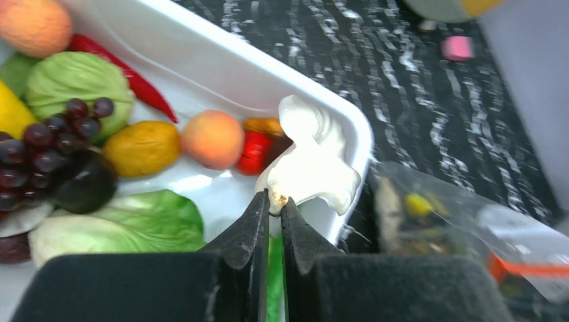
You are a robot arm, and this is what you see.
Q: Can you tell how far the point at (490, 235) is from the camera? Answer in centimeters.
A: 26.6 centimeters
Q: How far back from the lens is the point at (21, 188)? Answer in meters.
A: 0.247 meters
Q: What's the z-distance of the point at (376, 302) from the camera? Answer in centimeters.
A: 3.0 centimeters
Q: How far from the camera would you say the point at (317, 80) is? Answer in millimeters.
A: 475 millimeters
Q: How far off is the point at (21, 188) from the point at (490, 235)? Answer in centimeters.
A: 42.0 centimeters
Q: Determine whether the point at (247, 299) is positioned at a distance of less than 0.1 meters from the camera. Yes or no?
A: yes
